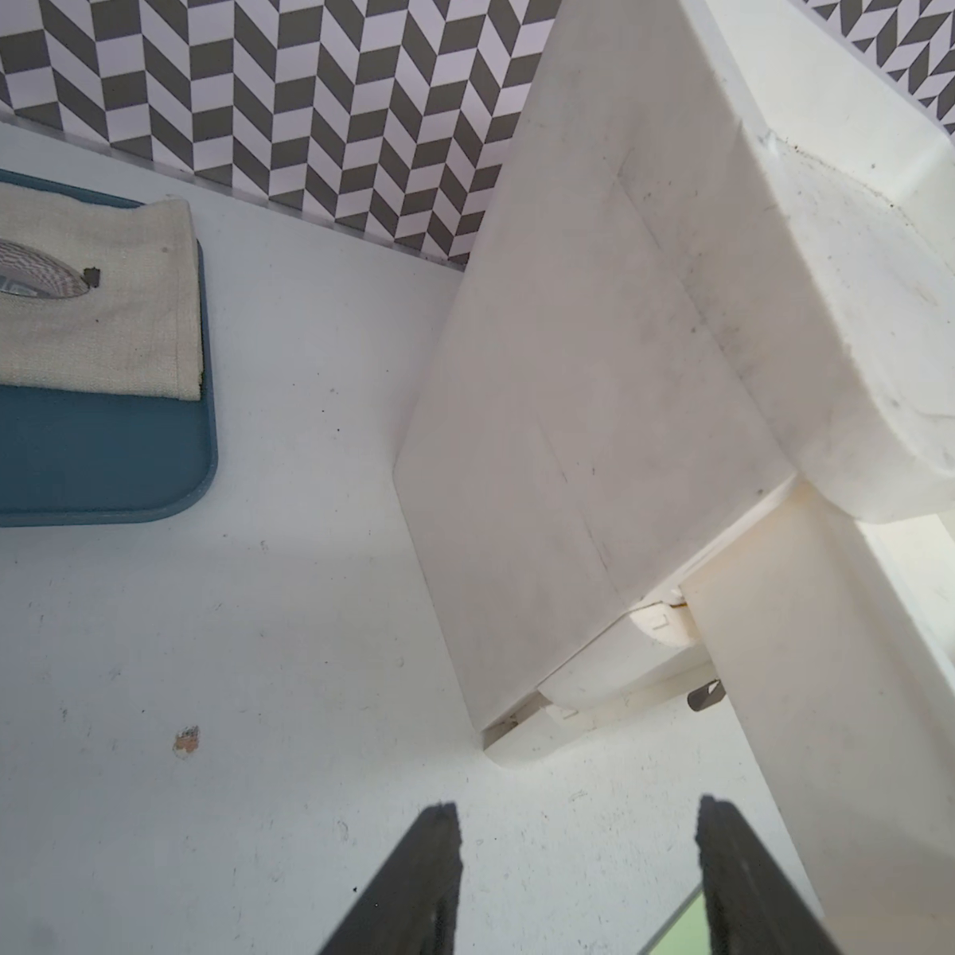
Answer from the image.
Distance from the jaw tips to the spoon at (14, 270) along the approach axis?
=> Estimated 9.7 in.
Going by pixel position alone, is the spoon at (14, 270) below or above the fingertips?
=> In the camera image, the spoon at (14, 270) is above the fingertips.
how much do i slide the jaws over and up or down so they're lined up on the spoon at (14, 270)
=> 11.3 in left and 2.6 in up, roughly.
